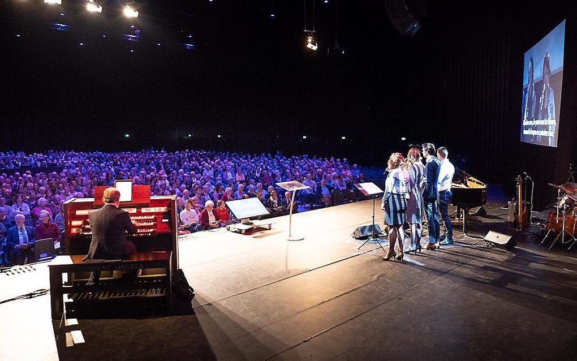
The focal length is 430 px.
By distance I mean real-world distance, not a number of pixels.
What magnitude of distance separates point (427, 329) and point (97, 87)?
23310 millimetres

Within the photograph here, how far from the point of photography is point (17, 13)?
13.6 metres

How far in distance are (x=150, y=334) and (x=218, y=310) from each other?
2.22 ft

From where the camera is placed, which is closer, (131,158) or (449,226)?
(449,226)

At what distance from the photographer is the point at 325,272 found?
5031 millimetres

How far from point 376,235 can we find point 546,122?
442 centimetres

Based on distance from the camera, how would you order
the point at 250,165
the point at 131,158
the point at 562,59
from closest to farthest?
the point at 562,59 → the point at 250,165 → the point at 131,158

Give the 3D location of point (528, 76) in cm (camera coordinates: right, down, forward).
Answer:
(559, -241, 990)

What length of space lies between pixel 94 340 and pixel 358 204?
731 centimetres

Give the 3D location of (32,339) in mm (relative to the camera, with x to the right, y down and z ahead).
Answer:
(-2043, 1271, 3396)

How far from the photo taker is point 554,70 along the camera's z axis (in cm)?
786

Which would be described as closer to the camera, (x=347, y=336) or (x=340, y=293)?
(x=347, y=336)

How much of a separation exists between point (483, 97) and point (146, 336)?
13112mm

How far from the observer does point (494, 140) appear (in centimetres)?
1344

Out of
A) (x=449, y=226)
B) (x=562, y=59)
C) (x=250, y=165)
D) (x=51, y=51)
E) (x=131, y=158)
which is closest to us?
(x=449, y=226)

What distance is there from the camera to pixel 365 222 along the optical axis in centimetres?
792

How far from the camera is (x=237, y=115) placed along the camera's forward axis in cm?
2322

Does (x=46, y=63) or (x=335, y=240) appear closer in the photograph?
(x=335, y=240)

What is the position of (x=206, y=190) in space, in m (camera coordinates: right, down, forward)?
(-1.69, 0.22, 8.75)

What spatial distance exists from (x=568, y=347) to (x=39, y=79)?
24636 millimetres

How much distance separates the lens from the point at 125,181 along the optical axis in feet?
14.6

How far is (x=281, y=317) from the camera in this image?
381 cm

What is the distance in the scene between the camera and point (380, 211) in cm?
886
